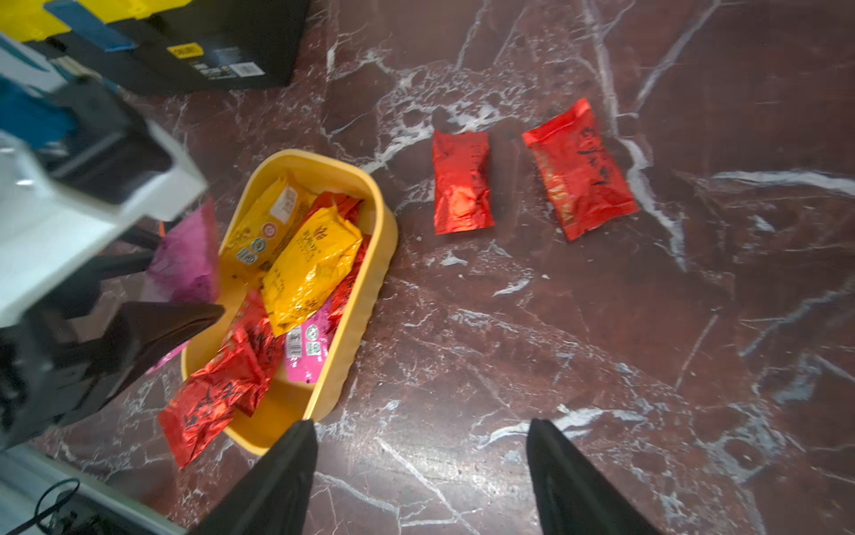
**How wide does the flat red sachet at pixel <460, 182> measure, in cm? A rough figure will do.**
About 5 centimetres.

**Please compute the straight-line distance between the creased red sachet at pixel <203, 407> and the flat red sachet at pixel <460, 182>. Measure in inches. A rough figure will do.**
I'd say 11 inches.

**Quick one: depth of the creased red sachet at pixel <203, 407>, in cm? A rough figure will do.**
About 25 centimetres from the camera.

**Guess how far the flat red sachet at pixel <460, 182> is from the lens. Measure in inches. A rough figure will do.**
Maybe 11 inches.

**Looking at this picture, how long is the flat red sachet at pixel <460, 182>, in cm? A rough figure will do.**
Around 9 centimetres long.

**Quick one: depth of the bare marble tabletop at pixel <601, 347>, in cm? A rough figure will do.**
Around 24 centimetres.

